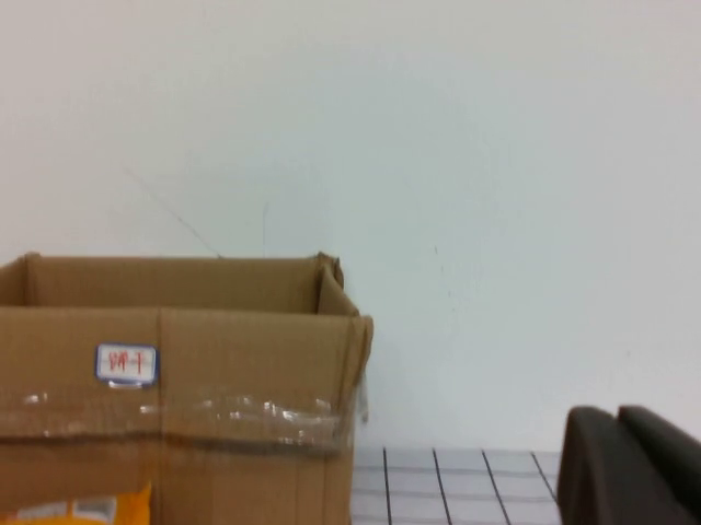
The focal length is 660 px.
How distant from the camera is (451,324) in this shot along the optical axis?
612 mm

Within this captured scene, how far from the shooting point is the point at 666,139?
0.572 meters

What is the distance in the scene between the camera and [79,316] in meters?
0.401

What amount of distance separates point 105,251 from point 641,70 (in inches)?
19.24

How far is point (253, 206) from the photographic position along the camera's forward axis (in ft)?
1.939

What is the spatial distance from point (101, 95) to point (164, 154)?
71 mm

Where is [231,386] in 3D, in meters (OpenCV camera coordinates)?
(-0.074, 0.070, 0.422)

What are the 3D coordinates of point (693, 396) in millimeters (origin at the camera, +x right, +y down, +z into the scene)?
(323, 112, 625)

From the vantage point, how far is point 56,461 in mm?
428

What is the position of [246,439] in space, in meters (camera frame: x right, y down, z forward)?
(-0.065, 0.105, 0.432)

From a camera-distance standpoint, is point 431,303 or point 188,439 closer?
point 188,439

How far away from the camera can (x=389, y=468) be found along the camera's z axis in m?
0.594

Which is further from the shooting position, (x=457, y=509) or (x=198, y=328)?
(x=457, y=509)

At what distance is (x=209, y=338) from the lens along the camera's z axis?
413 millimetres

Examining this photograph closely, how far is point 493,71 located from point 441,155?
80 mm

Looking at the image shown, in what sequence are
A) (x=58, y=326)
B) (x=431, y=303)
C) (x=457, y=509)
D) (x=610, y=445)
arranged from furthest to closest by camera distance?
(x=431, y=303) > (x=457, y=509) > (x=58, y=326) > (x=610, y=445)

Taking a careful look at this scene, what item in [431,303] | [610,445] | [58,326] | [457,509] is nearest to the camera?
[610,445]

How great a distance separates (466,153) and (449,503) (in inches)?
11.61

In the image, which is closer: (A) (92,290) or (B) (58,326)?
(B) (58,326)

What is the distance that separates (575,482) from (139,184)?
1.775 ft

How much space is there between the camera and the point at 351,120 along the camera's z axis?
572 mm

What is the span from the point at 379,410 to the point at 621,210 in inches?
11.16

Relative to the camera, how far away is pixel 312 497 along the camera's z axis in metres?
0.453
